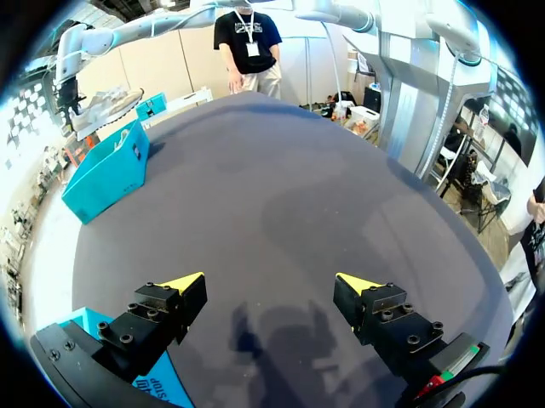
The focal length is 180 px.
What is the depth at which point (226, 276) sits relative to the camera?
0.253 metres

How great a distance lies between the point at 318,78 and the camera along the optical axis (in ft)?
7.003

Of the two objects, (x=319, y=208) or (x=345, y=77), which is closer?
(x=319, y=208)

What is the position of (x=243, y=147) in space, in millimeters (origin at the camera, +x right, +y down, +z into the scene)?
(-79, -172, 485)

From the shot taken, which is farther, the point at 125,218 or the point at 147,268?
the point at 125,218

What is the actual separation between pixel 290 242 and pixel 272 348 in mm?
166

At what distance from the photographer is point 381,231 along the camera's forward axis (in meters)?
0.274

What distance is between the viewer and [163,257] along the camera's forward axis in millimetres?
279

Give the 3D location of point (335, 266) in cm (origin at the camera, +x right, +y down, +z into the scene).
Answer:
(9.7, 8.7, 24.8)

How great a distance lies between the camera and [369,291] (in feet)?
0.213

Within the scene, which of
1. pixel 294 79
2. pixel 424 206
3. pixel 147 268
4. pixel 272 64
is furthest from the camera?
pixel 294 79

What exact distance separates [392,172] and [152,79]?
2492mm

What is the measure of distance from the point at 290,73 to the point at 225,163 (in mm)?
2362

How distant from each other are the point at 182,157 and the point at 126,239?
0.981ft

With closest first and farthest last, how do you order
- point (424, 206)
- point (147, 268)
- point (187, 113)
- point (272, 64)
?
point (147, 268)
point (424, 206)
point (187, 113)
point (272, 64)

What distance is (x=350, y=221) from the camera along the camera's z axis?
0.296 meters

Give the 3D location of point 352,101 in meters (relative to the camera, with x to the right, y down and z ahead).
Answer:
(1.253, -1.634, 2.199)

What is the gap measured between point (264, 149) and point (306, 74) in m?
2.435

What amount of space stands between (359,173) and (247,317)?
365 mm

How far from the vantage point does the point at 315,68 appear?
1994 millimetres

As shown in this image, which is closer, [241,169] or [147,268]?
[147,268]

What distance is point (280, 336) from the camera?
191mm

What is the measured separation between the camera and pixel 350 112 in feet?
7.199
